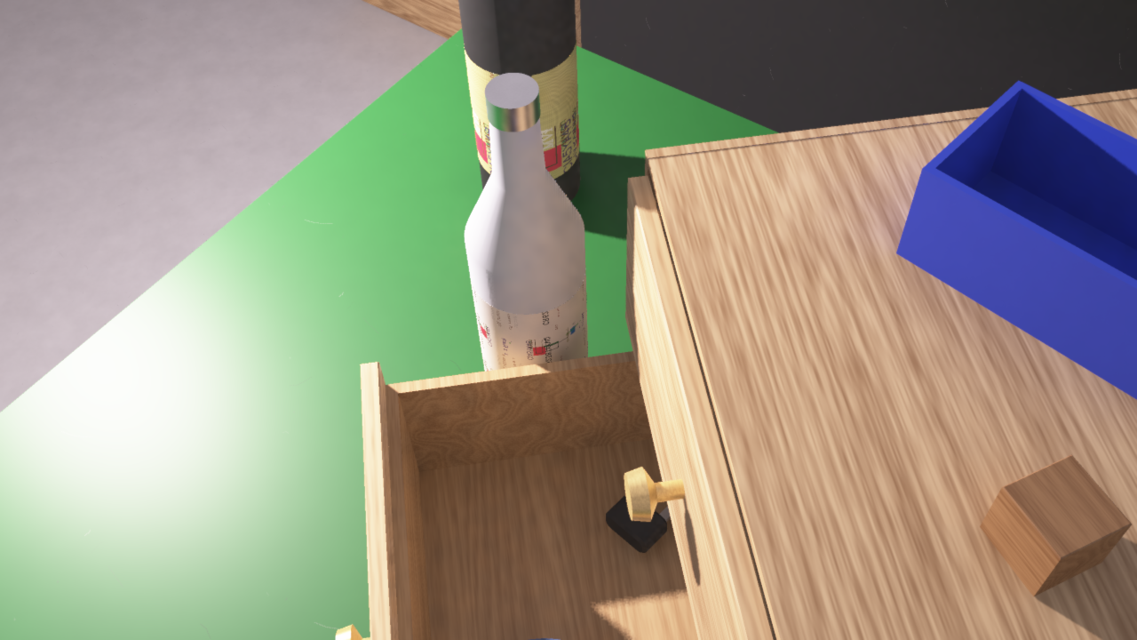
**Estimate the camera's range to the bottle at (525, 243).**
About 665 mm.

**Estimate the camera's range to the plug at (637, 530).**
About 744 mm.

**Estimate the camera's range to the block at (1053, 524).**
About 425 mm.

**Estimate the camera's range to pixel (1011, 505).**
About 434 mm.

**Estimate the camera's range to pixel (1076, 620).**
About 437 mm.

